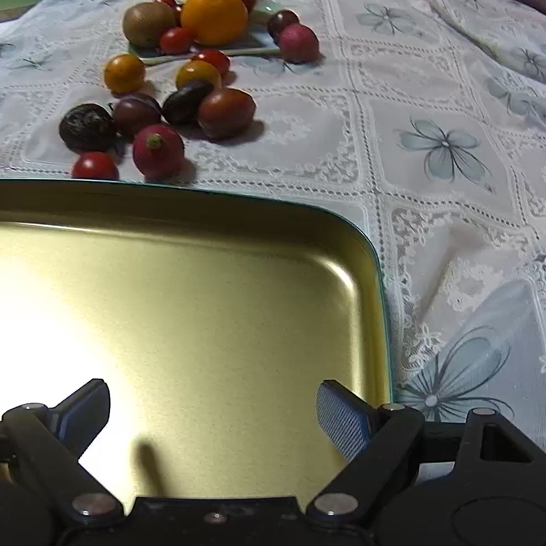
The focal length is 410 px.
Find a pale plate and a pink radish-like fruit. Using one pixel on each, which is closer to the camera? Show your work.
Pale plate: at (256, 46), depth ≈ 39.0 cm
Pink radish-like fruit: at (157, 151), depth ≈ 25.1 cm
Comparison: 25.1 < 39.0
Closer: pink radish-like fruit
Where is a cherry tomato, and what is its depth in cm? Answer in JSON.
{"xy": [96, 166], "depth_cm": 25.0}
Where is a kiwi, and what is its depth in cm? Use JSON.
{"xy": [150, 23], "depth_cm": 36.3}
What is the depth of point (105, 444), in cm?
17.9
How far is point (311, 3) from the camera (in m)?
0.43
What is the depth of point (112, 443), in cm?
17.9
